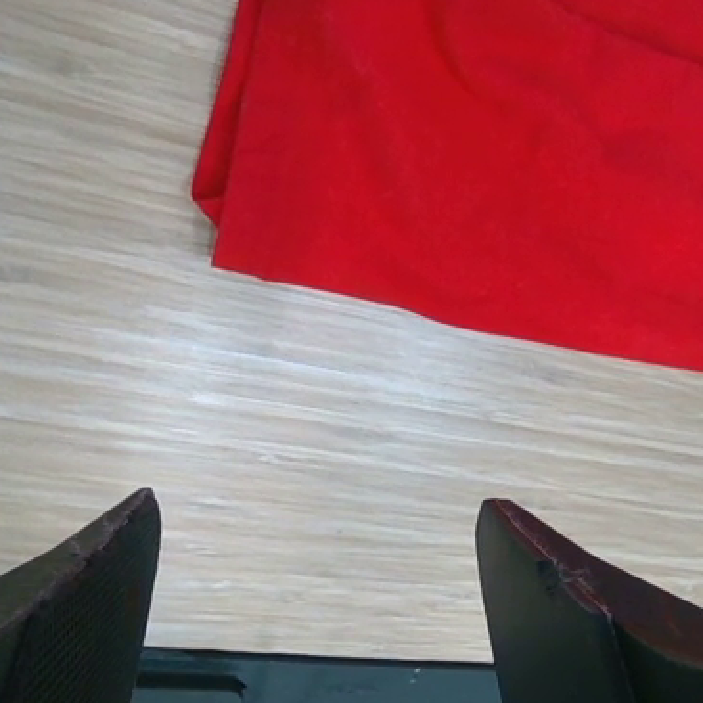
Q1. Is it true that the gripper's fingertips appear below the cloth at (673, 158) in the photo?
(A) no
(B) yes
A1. B

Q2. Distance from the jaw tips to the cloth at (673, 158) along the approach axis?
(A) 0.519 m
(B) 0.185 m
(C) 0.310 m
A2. B

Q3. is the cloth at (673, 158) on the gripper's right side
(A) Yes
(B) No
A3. A

